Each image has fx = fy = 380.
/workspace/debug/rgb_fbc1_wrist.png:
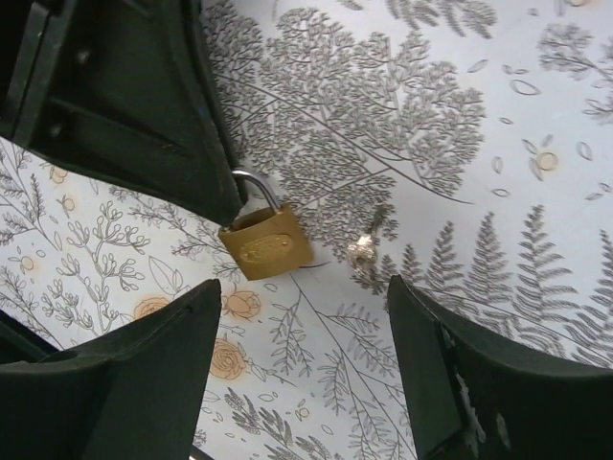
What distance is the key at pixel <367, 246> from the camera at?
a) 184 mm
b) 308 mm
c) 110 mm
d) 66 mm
a
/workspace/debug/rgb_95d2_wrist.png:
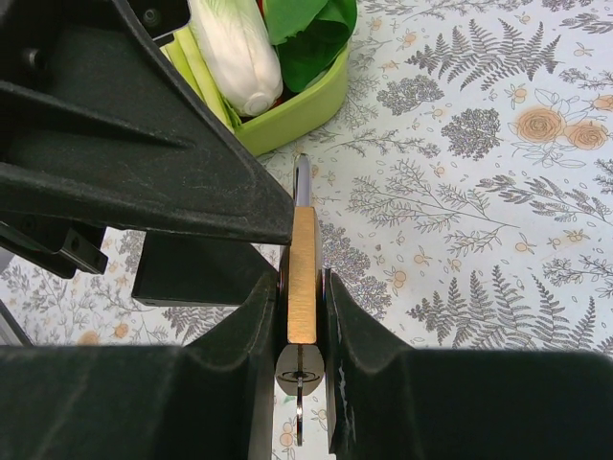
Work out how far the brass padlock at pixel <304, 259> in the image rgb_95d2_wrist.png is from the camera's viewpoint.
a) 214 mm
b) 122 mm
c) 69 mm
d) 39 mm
b
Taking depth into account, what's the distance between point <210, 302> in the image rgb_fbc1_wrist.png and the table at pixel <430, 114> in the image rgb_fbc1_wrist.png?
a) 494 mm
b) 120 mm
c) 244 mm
b
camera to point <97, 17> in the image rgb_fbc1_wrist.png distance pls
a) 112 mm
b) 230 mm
a
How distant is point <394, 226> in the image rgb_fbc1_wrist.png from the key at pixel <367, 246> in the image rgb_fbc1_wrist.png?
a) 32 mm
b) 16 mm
b
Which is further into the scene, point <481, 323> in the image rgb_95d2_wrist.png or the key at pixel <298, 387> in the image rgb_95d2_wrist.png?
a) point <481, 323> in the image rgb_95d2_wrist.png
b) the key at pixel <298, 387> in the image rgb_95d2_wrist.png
a
